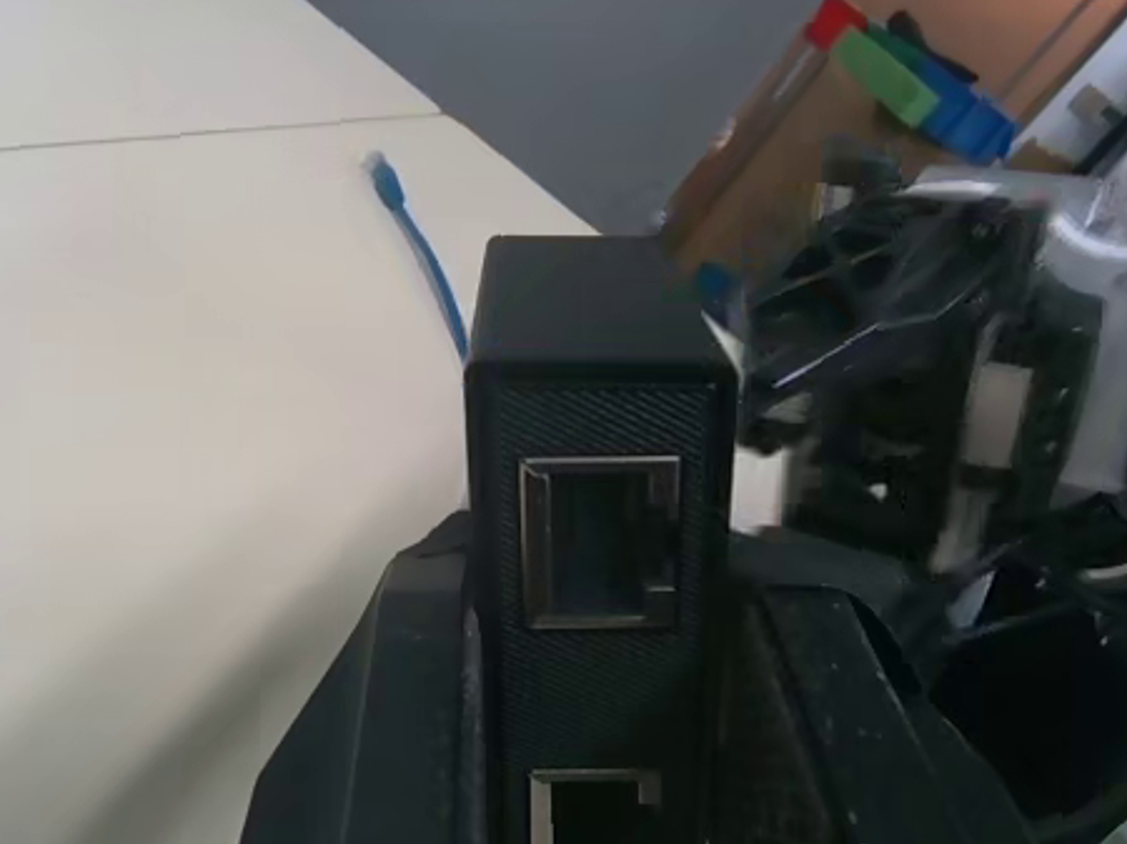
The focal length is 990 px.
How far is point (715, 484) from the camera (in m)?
0.079
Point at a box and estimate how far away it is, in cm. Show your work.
Position in the image: (599, 614)
Endpoints: (474, 593), (727, 593)
Size in pixels = 727 − 474 = 253 px
Real size ≈ 2.1 cm
Distance = focal length × real size ÷ size in pixels = 990 × 2.1 ÷ 253 = 8.2 cm
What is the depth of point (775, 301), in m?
0.168
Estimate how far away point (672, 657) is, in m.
0.081
